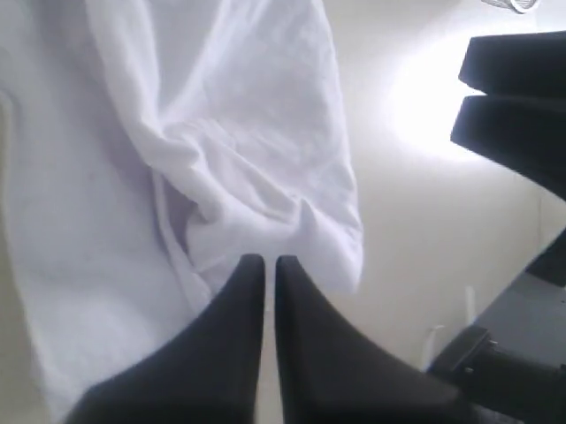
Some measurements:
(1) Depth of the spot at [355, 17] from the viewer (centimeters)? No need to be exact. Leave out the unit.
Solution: 38
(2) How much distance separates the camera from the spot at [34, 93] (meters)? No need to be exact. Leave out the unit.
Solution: 0.21
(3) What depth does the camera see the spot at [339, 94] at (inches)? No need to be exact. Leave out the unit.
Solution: 11
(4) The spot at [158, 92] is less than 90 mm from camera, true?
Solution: Nope
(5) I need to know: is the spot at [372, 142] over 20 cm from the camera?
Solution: Yep
